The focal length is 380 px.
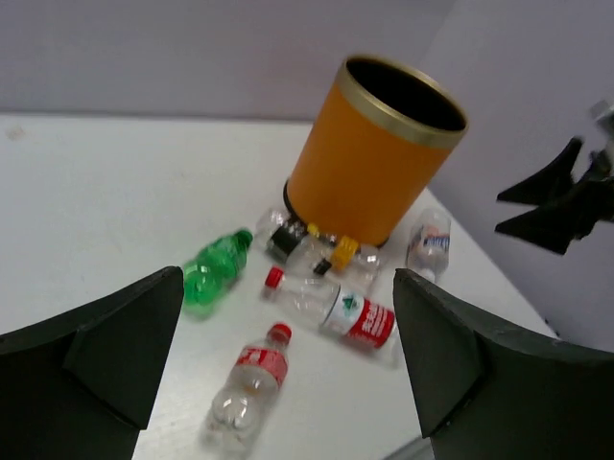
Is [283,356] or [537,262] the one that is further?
[537,262]

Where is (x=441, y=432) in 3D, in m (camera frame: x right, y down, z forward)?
(0.037, 0.052, 0.097)

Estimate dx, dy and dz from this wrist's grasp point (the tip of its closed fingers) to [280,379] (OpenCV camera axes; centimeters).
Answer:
(-1.7, 15.4, 28.8)

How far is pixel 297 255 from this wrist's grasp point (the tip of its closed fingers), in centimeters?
44.3

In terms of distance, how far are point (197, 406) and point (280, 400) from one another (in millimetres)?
102

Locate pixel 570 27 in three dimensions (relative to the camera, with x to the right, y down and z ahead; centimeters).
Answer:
(51.5, -39.3, 71.0)

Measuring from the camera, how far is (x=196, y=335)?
0.484 meters

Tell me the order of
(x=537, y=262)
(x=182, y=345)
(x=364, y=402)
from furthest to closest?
(x=537, y=262) → (x=364, y=402) → (x=182, y=345)

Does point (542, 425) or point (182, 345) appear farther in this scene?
point (182, 345)

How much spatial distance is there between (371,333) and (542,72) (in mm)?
653

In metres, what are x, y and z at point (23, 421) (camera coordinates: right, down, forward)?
(-0.050, 0.034, 0.067)

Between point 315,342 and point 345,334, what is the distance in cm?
4.6

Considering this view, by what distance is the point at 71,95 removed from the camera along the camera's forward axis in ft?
2.130

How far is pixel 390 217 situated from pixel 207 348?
1.196ft

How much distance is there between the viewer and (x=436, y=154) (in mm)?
551

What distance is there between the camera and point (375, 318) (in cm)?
52.9

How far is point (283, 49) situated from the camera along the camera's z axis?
77.1 centimetres

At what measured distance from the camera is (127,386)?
10.4cm

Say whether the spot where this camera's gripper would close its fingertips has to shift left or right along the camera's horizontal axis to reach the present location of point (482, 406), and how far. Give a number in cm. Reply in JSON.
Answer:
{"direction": "right", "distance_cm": 4.2}

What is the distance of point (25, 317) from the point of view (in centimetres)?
42.7

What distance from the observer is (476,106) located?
0.878m

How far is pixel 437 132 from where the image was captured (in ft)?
1.698

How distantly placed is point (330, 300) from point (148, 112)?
522 millimetres

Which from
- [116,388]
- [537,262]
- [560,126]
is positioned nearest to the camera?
[116,388]

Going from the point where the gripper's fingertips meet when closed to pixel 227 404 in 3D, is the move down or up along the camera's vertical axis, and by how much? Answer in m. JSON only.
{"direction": "down", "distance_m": 0.161}

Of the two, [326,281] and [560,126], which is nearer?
[326,281]

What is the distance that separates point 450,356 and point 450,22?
1026 millimetres
